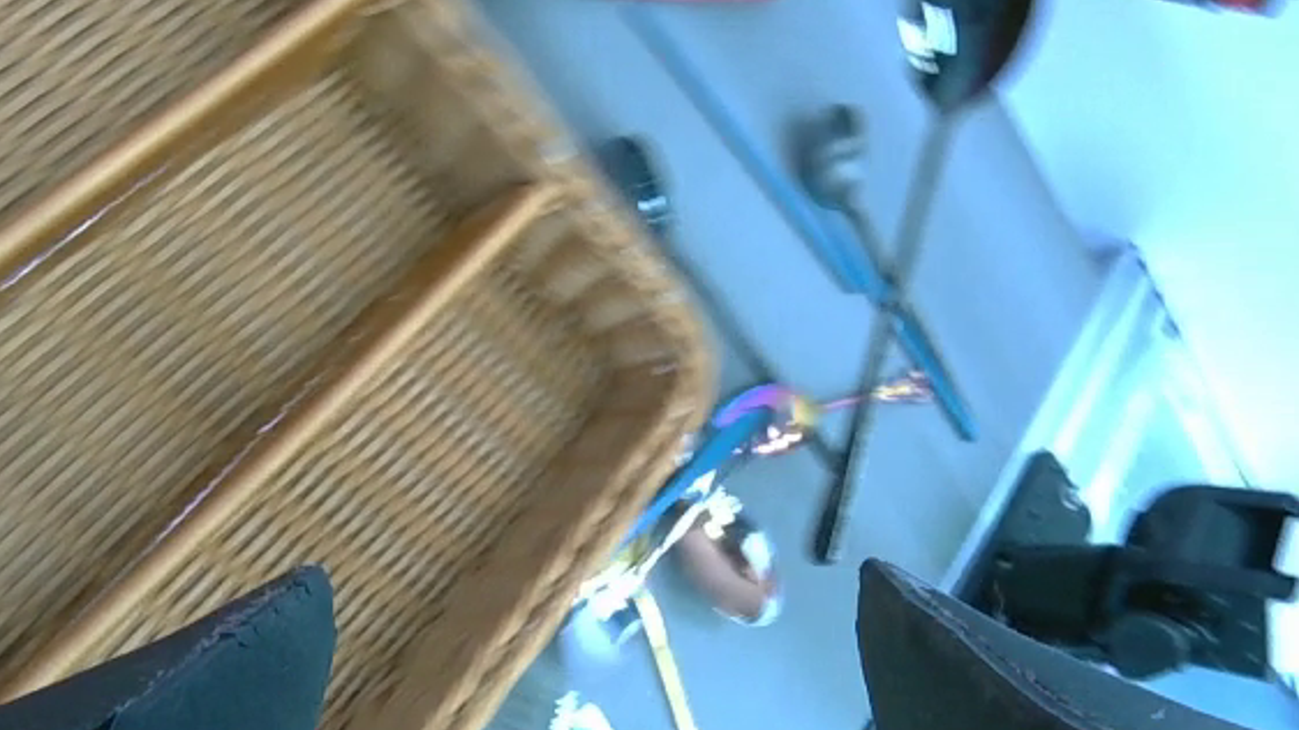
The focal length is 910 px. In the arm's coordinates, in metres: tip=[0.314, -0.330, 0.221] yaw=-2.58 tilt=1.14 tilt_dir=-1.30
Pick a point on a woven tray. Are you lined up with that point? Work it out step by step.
Woven tray: at (333, 319)
Going straight down, the gripper lands at: (296, 615)
Offset right in the image ≈ 0.005 m
Offset up in the image ≈ 0.106 m
Image right, in the arm's axes = (cos(yaw), sin(yaw)) = (cos(-2.58), sin(-2.58)) = (-0.846, -0.533)
Image up, in the arm's axes = (-sin(yaw), cos(yaw)) = (0.533, -0.846)
Move = offset right × image right + offset up × image up = 0.005 × (-0.846, -0.533) + 0.106 × (0.533, -0.846) = (0.052, -0.092) m
New position = tip + move = (0.314, -0.330) + (0.052, -0.092) = (0.366, -0.422) m
Length of the move = √(0.052² + (-0.092)²) = 0.106 m
Lined up (within 0.02 m)? 0.106 ≥ 0.02, so no
